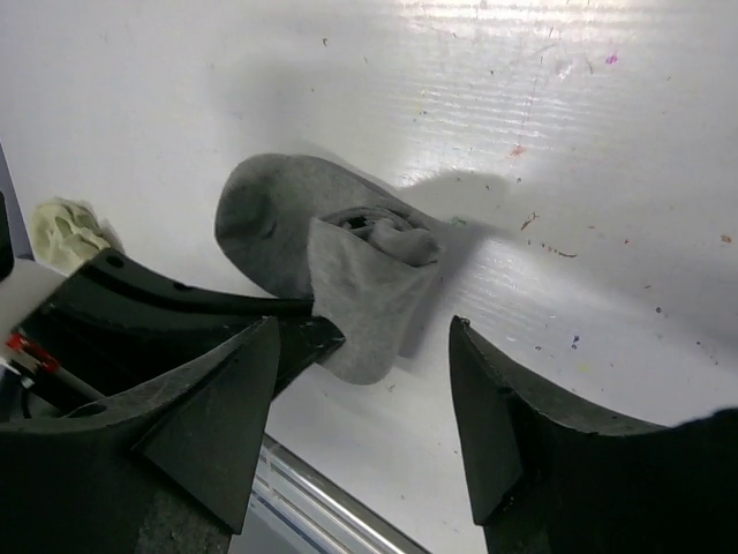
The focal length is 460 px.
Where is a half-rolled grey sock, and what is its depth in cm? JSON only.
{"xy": [373, 256], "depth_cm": 17.7}
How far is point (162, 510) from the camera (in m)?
0.072
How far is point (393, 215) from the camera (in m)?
0.209
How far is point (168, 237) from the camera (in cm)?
35.1
